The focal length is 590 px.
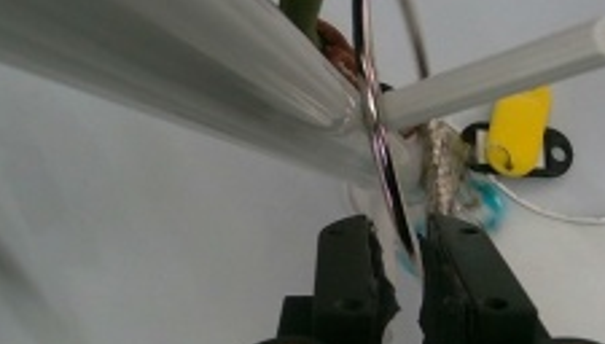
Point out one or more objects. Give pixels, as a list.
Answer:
- metal key ring (388,162)

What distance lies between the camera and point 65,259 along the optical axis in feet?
1.03

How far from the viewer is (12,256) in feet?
1.07

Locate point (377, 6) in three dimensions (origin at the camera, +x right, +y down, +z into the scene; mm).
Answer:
(34, -73, 267)

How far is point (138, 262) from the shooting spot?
29.8cm

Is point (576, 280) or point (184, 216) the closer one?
point (576, 280)

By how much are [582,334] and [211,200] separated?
0.18 meters

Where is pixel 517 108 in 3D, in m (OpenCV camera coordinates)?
(0.081, -0.024, 0.218)

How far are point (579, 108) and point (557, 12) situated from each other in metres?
0.04

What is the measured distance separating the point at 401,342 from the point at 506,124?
10.3 cm

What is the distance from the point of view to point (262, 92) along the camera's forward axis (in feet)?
0.26

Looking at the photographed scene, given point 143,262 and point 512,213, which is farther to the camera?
point 143,262

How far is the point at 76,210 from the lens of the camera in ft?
1.03

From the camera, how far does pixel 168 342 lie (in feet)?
0.94

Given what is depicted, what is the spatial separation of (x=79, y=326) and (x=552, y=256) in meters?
0.24

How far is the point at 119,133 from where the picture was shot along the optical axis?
307mm

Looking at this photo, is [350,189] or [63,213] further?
[63,213]

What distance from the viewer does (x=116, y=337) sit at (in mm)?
299
